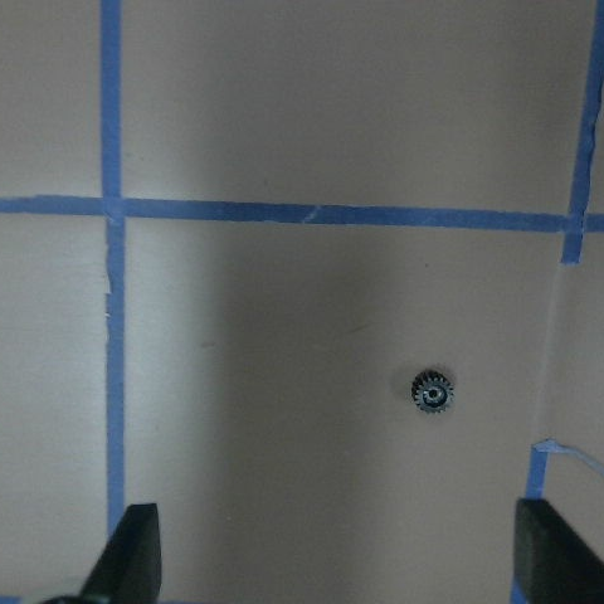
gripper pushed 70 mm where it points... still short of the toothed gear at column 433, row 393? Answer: Yes
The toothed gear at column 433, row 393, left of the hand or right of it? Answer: Right
